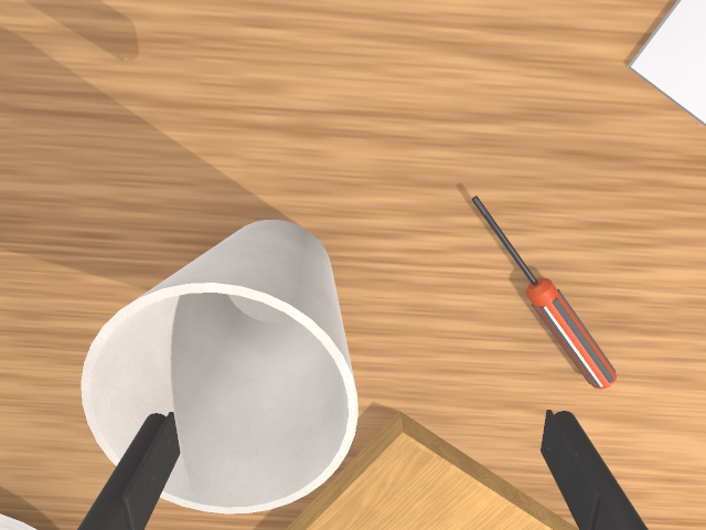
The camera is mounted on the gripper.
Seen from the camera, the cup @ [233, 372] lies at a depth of 9 inches.
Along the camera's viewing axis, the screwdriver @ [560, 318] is 10 inches out.
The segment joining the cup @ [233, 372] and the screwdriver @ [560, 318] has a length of 6 inches.
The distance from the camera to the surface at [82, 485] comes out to 12 inches.
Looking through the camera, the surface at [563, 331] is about 10 inches away.
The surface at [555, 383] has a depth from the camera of 11 inches.
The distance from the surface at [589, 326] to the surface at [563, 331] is 1 inch.
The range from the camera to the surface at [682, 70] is 9 inches.
